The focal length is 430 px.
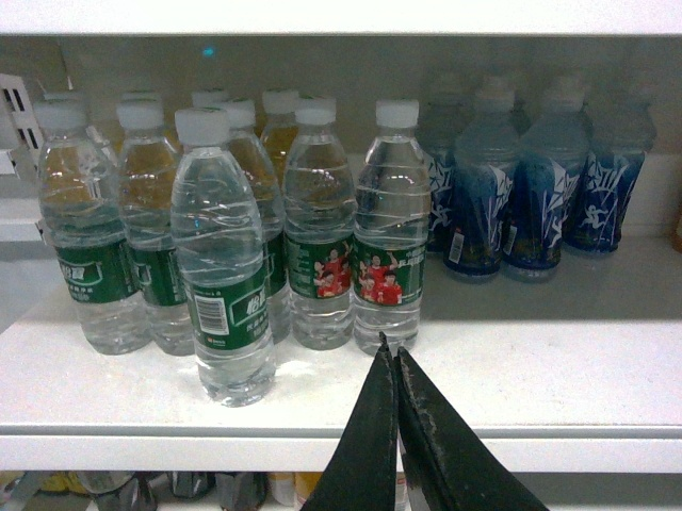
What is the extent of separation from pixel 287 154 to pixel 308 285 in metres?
0.12

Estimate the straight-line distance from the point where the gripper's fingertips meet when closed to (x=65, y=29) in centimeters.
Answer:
20.6

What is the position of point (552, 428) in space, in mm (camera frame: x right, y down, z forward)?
(160, 130, 332)

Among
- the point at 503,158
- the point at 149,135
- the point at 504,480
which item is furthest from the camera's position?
the point at 503,158

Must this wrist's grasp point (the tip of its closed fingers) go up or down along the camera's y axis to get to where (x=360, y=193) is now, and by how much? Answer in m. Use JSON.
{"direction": "up", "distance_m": 0.080}

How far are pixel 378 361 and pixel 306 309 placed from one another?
304mm

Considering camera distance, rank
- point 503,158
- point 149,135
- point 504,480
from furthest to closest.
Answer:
1. point 503,158
2. point 149,135
3. point 504,480

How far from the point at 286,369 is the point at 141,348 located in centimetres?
14.7

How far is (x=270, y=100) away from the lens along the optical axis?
1.235ft

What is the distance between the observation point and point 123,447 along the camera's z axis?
329mm

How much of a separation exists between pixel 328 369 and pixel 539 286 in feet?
0.93

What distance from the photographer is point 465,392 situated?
36.5 cm

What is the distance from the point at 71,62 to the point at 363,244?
442 mm

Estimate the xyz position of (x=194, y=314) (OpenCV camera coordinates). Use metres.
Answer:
(-0.111, 0.037, 0.307)

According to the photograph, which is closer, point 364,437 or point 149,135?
point 364,437

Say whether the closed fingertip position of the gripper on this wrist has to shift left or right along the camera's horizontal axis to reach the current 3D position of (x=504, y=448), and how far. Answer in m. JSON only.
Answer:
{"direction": "right", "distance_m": 0.112}

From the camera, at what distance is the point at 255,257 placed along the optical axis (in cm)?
30.0

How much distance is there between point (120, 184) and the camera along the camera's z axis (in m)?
0.33

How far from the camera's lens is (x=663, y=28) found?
194 millimetres

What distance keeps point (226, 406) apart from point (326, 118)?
24.6 centimetres

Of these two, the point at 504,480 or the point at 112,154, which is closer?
the point at 504,480

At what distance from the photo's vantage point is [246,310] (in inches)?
12.07

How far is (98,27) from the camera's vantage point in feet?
0.62

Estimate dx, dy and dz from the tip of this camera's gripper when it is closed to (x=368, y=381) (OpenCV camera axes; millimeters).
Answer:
(-5, 0, -18)

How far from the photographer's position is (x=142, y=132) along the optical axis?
32.4 centimetres

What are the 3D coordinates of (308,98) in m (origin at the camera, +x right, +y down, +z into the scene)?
(-0.031, -0.128, 0.330)

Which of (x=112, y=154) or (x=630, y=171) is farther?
(x=630, y=171)
